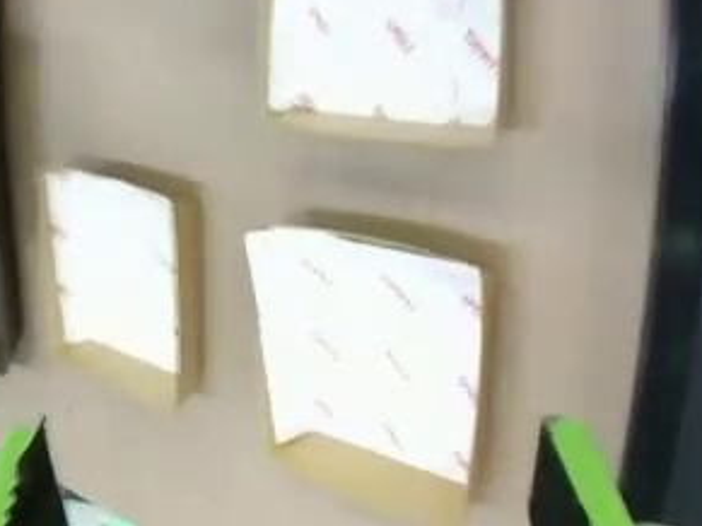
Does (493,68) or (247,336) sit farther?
(247,336)

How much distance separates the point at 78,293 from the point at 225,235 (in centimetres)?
14.2

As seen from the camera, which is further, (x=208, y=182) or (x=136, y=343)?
(x=136, y=343)

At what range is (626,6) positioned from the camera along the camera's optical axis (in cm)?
34.7

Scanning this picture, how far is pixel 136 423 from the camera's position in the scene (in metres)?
0.62

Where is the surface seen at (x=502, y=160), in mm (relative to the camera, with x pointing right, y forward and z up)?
(71, 401, 47)

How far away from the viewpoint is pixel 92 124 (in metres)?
0.57

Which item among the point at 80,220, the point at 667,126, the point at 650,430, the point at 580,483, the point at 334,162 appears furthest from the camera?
the point at 80,220

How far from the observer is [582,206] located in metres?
0.38

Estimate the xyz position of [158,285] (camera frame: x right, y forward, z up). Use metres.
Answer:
(-0.120, 0.539, -0.015)

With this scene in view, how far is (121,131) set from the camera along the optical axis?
551 millimetres

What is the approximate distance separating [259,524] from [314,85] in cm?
29.5

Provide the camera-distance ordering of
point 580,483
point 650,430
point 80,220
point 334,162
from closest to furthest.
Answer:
1. point 580,483
2. point 650,430
3. point 334,162
4. point 80,220

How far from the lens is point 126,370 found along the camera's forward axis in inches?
23.06

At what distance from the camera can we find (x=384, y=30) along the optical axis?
1.370 feet

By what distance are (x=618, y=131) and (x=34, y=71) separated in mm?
417

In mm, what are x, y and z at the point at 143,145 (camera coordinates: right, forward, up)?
(-131, 542, 74)

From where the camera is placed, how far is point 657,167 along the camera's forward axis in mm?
358

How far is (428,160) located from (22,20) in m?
0.34

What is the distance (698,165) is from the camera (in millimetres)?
336

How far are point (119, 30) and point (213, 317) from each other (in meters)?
0.19

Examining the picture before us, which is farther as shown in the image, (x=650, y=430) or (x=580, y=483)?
(x=650, y=430)

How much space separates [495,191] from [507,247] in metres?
0.03
